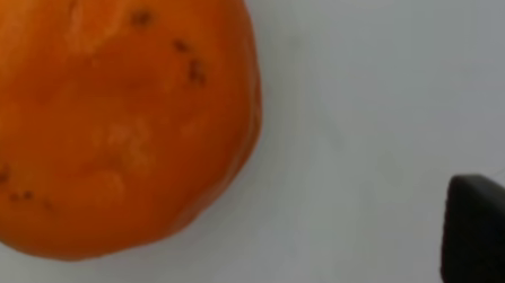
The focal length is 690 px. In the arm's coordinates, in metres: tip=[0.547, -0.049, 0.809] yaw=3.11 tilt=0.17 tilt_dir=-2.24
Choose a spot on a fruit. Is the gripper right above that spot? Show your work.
Fruit: at (84, 88)
Spot straight below the gripper: (169, 190)
Error right in the image ≈ -0.016 m
Error up in the image ≈ 0.020 m
Image right, in the arm's axes = (cos(yaw), sin(yaw)) = (cos(3.11), sin(3.11)) = (-1.000, 0.032)
Image up, in the arm's axes = (-sin(yaw), cos(yaw)) = (-0.032, -1.000)
Move = error right * image right + error up * image up = -0.016 * (-1.000, 0.032) + 0.020 * (-0.032, -1.000) = (0.015, -0.021) m
New position = tip + move = (0.547, -0.049) + (0.015, -0.021) = (0.562, -0.070) m
Distance to move = sqrt(0.015^2 + (-0.021)^2) = 0.026 m
Lined up (within 0.02 m)? 0.026 >= 0.02, so no
